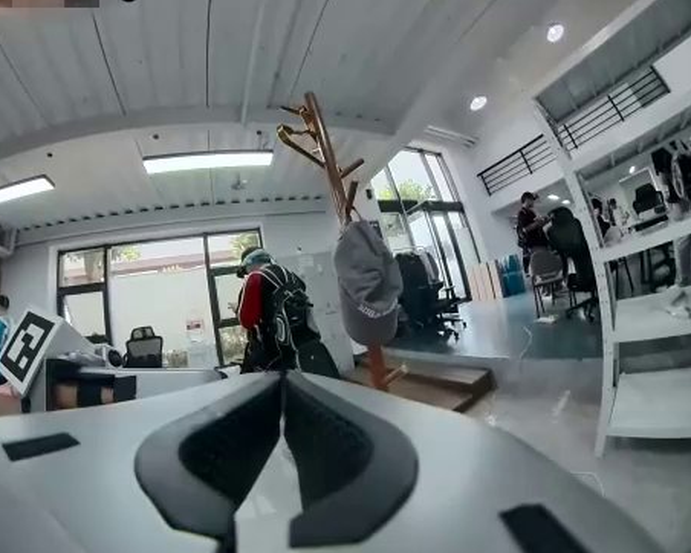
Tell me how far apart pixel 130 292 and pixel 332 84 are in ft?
12.676

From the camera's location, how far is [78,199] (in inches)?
64.41

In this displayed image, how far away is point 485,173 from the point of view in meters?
6.467

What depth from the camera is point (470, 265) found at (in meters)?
5.939

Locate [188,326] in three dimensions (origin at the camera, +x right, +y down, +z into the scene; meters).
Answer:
(-2.327, 0.800, 2.946)

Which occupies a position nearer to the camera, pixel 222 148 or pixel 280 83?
pixel 280 83

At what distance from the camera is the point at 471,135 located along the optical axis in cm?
643.4

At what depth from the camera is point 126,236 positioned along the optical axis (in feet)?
8.085

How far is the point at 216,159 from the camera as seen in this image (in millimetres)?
1667

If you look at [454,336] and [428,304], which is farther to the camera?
[428,304]

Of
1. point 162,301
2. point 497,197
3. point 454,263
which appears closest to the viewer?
point 162,301

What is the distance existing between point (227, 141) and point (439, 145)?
626.6 centimetres

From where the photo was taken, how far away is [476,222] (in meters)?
6.082

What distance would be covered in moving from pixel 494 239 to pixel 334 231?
4953mm

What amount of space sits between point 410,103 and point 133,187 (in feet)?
11.232

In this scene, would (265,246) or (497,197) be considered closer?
(265,246)

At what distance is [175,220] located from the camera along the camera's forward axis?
278.1 centimetres

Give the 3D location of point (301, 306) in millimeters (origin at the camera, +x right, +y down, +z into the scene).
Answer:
(-287, 203, 1530)

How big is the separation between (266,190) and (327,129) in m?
1.559

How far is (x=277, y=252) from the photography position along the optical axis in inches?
142.33

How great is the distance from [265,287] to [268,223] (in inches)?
98.82

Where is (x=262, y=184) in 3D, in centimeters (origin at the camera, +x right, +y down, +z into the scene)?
(-115.3, -133.5, 299.6)

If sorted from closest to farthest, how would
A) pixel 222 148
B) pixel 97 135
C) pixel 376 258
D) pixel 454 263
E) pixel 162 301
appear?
pixel 376 258, pixel 97 135, pixel 222 148, pixel 162 301, pixel 454 263
